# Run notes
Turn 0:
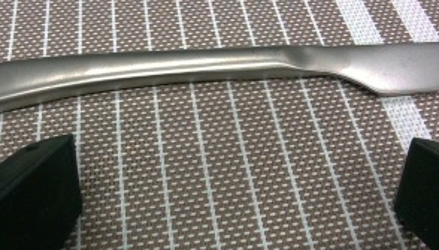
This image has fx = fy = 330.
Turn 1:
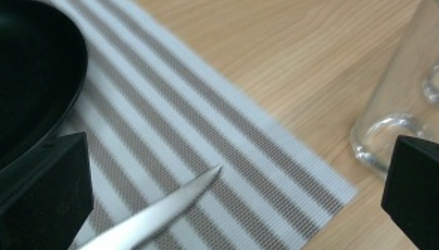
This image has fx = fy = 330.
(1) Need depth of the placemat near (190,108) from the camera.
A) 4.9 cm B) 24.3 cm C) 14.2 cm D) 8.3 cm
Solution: B
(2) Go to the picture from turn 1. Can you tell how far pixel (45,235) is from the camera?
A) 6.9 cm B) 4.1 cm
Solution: A
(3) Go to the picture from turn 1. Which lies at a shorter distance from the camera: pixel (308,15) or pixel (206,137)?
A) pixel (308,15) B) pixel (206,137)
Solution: B
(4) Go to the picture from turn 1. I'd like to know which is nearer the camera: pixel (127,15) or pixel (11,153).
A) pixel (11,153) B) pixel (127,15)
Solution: A
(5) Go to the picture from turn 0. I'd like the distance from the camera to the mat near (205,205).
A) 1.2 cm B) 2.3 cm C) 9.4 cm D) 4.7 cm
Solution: C
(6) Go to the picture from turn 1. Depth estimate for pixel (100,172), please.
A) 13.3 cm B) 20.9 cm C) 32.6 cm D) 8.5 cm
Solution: B
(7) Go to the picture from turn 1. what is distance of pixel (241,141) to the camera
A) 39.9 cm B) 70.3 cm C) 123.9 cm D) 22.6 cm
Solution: D
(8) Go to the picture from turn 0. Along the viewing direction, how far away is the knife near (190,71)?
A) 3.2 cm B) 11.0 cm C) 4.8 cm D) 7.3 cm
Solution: B
